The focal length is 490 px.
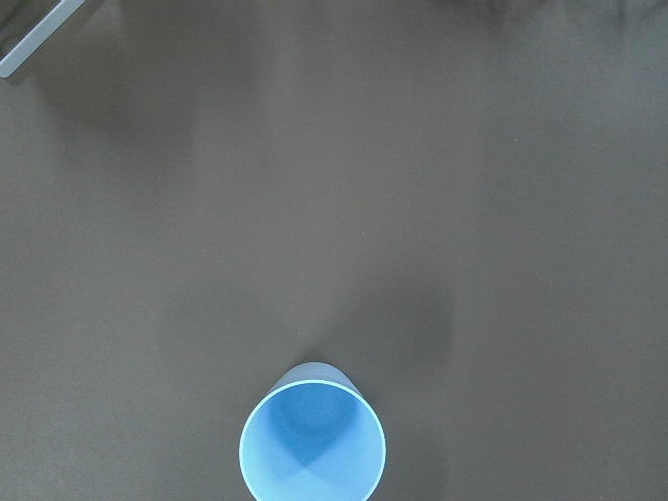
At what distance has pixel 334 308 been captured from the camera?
1.107 ft

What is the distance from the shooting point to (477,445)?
0.342 metres

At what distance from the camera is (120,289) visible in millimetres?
332

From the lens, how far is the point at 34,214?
12.93 inches

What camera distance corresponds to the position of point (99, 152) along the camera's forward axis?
32.9cm

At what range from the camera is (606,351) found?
13.57 inches

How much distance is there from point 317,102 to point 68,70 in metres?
0.170

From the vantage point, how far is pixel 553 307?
34.3 centimetres

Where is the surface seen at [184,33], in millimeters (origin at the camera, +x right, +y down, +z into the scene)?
(-102, -149, 330)

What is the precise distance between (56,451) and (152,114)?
0.240 meters

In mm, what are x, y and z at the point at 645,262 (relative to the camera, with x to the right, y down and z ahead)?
(221, 6, 345)

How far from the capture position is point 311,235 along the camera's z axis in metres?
0.336

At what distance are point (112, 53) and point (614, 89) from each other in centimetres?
34.9

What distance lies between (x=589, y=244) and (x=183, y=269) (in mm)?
284

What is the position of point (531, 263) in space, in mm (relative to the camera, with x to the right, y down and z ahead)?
(139, 7, 342)

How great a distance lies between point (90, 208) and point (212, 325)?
11.5 centimetres

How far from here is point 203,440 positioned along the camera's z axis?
0.336 m

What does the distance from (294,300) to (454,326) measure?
4.46 inches
